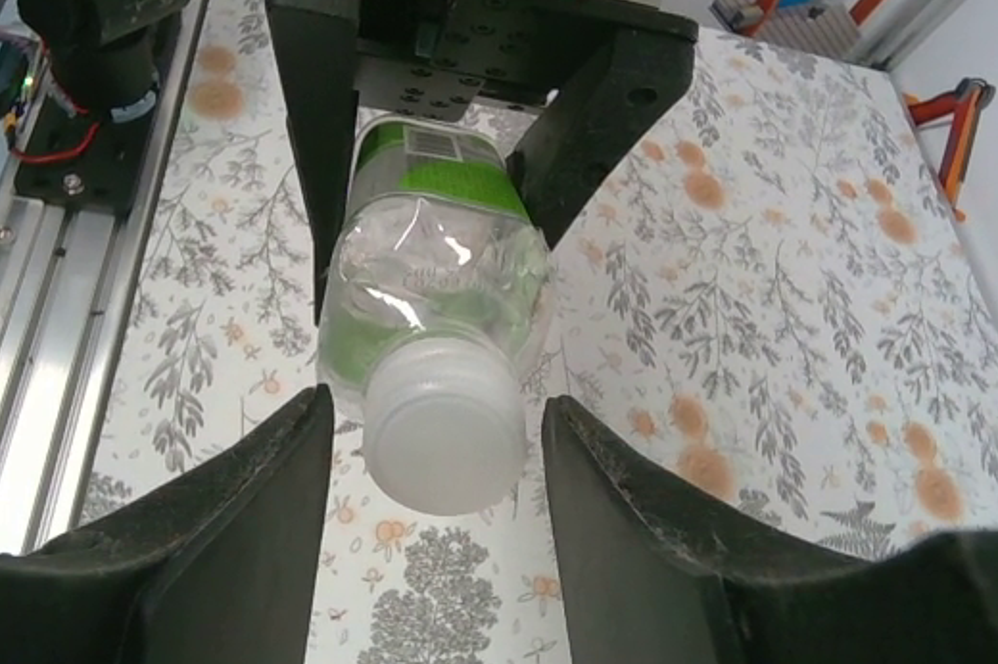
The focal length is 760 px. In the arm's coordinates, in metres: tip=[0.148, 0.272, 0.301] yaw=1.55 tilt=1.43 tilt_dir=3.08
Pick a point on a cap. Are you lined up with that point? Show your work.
Cap: at (444, 402)
Where the gripper would land, going straight down: (436, 410)
Offset right in the image ~ -0.001 m
Offset up in the image ~ -0.003 m
Image right, in the arm's axes = (cos(yaw), sin(yaw)) = (cos(1.55), sin(1.55)) = (0.021, 1.000)
Image up, in the arm's axes = (-sin(yaw), cos(yaw)) = (-1.000, 0.021)
Move = offset right * image right + offset up * image up = -0.001 * (0.021, 1.000) + (-0.003) * (-1.000, 0.021) = (0.003, -0.001) m
New position = tip + move = (0.148, 0.272) + (0.003, -0.001) = (0.151, 0.271) m
Length of the move = sqrt(0.003**2 + (-0.001)**2) = 0.003 m
Lined up (within 0.02 m)? 0.003 < 0.02, so yes
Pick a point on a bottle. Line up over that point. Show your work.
Bottle: at (438, 286)
Where the gripper would land, going straight down: (436, 410)
Offset right in the image ~ 0.001 m
Offset up in the image ~ 0.032 m
Image right, in the arm's axes = (cos(yaw), sin(yaw)) = (cos(1.55), sin(1.55)) = (0.021, 1.000)
Image up, in the arm's axes = (-sin(yaw), cos(yaw)) = (-1.000, 0.021)
Move = offset right * image right + offset up * image up = 0.001 * (0.021, 1.000) + 0.032 * (-1.000, 0.021) = (-0.032, 0.002) m
New position = tip + move = (0.148, 0.272) + (-0.032, 0.002) = (0.116, 0.274) m
Length of the move = sqrt((-0.032)**2 + 0.002**2) = 0.032 m
Lined up before moving (within 0.02 m)? 0.032 >= 0.02, so no
